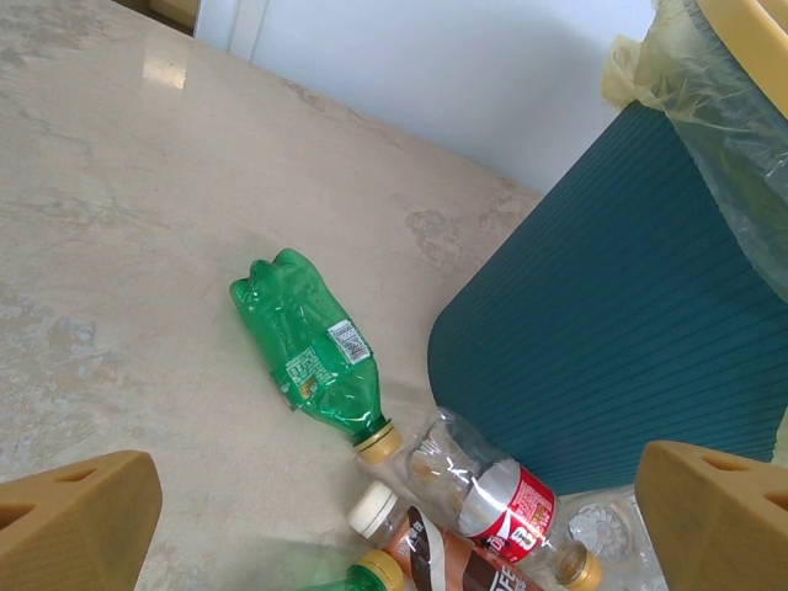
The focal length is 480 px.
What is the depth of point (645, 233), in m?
0.231
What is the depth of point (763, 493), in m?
0.068
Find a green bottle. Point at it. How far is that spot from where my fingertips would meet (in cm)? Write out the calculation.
Where the fingertips would meet: at (393, 467), depth ≈ 9.4 cm
Green bottle: at (318, 356), depth ≈ 32.7 cm
Ahead = object depth - fingertip depth = 32.7 - 9.4 = 23.3 cm
Right of the fingertips ≈ -4.9 cm
Down from the fingertips ≈ 0.9 cm
Straight-line distance = sqrt(ahead^2 + right^2 + down^2) = sqrt(23.3^2 + (-4.9)^2 + 0.9^2) = 23.8 cm
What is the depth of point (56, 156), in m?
0.351
